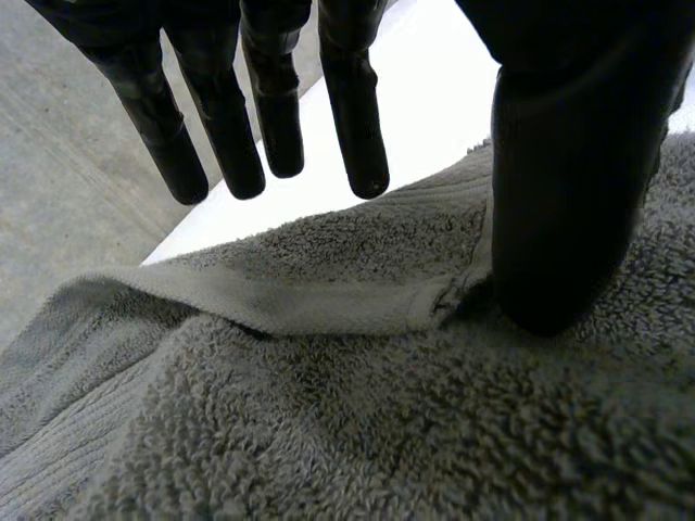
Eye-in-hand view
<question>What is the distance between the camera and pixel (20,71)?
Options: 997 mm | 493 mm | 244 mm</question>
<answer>493 mm</answer>
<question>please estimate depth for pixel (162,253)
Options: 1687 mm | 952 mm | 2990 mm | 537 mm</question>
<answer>537 mm</answer>
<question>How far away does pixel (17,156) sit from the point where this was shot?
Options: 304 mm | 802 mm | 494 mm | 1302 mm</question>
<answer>494 mm</answer>
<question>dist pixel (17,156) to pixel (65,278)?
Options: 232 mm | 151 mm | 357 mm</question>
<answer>151 mm</answer>
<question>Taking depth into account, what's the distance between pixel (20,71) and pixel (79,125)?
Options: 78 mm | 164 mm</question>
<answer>78 mm</answer>
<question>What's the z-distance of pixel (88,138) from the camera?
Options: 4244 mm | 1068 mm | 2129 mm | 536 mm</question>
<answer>536 mm</answer>
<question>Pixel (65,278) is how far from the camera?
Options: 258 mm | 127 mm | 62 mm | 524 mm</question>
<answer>524 mm</answer>
